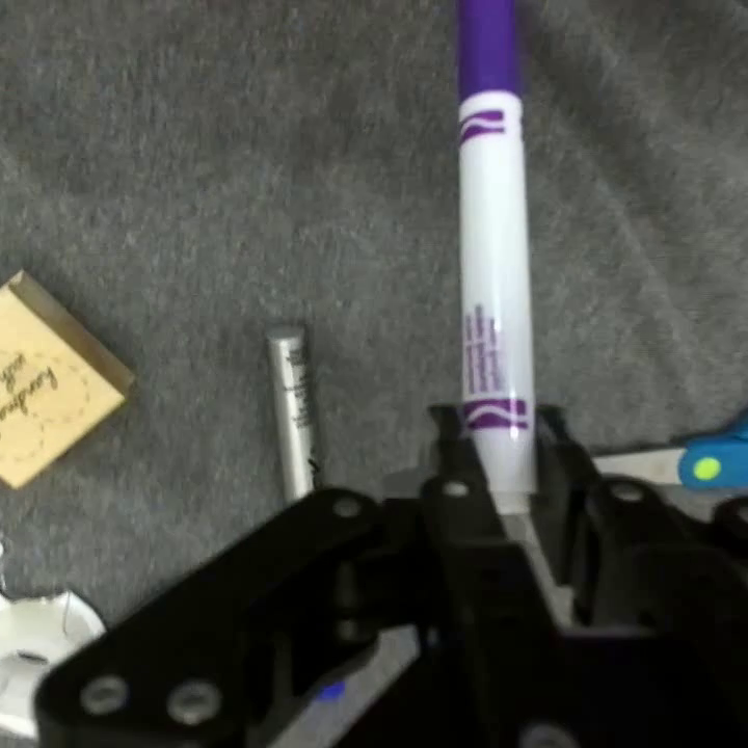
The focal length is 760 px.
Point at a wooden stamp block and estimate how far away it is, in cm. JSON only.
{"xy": [11, 384], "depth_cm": 24.5}
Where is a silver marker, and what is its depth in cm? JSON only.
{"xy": [292, 411], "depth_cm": 27.4}
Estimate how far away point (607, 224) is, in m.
0.264
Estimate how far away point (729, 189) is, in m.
0.261
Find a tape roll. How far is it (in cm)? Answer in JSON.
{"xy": [23, 653], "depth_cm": 29.7}
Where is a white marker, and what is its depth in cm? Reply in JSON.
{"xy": [496, 240], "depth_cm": 16.5}
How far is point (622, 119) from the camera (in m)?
0.250
